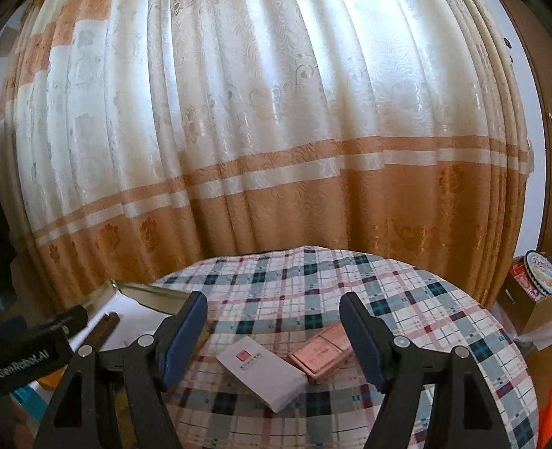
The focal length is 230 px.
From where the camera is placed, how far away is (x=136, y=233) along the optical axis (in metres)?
0.464

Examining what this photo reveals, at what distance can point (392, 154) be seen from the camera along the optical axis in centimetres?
45.1

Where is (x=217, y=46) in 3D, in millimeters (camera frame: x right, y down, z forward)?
(-115, -361, 343)

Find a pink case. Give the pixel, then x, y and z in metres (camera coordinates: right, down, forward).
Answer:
[319, 359], at (0.039, 0.117, 0.171)

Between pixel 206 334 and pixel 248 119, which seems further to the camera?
pixel 248 119

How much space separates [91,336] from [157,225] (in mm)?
353

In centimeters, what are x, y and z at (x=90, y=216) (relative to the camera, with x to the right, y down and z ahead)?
(-52.0, -2.9, 48.4)

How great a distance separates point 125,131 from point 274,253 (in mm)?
443

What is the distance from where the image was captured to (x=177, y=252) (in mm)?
551

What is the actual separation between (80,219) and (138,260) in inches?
9.73

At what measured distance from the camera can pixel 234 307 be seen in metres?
0.291

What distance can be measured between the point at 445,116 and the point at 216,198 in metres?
0.595

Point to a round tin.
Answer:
[542, 275]

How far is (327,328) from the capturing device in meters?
0.209

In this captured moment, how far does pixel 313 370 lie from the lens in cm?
16.1

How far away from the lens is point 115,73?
1.170 ft

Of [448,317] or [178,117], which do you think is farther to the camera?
[178,117]

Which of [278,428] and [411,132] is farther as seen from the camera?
[411,132]

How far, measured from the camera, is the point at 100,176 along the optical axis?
1.622 ft

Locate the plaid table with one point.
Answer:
[436,313]

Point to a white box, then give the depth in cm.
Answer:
[260,373], 15.8 cm
